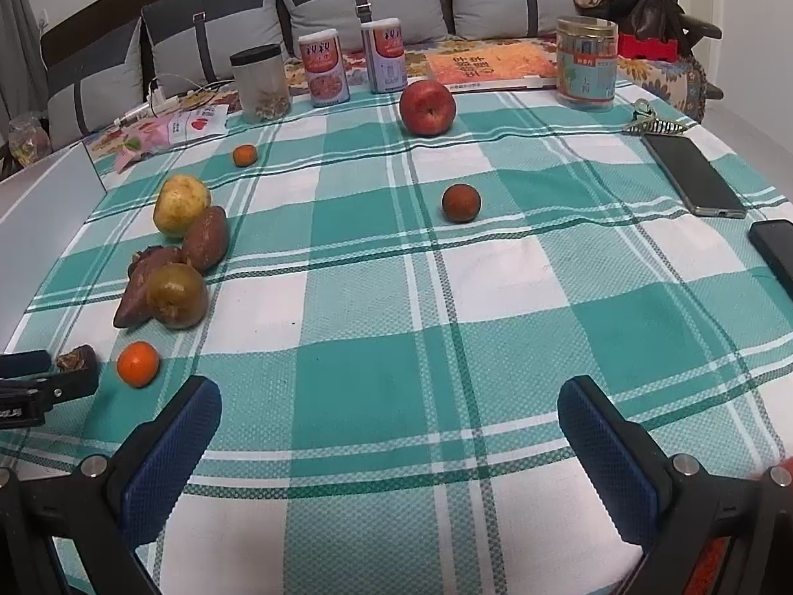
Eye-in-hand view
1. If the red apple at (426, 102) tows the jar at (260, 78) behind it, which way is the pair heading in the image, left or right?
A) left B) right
B
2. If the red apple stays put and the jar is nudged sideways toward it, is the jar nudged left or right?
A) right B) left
A
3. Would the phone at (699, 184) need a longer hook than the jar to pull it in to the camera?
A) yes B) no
B
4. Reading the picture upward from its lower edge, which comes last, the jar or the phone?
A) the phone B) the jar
B
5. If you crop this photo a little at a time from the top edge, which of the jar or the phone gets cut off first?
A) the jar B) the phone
A
